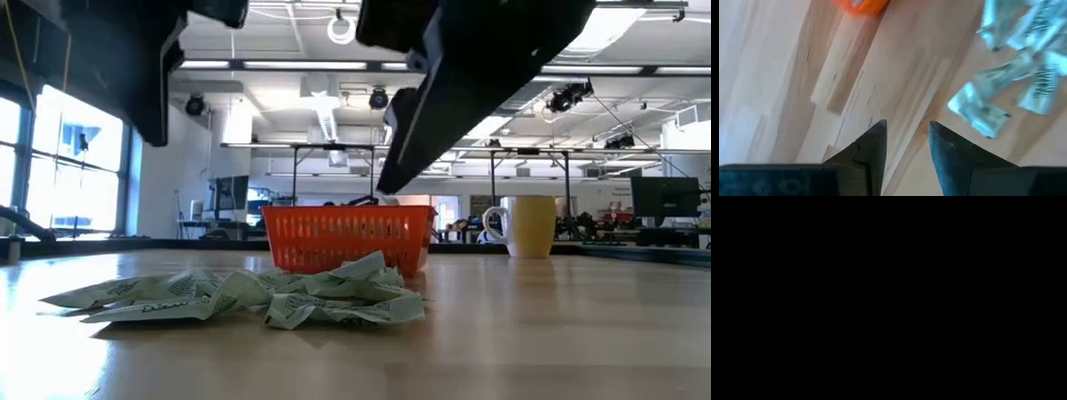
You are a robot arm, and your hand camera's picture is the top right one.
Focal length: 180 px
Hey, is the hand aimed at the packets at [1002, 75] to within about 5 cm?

no

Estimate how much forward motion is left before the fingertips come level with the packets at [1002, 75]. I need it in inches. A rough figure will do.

3 in

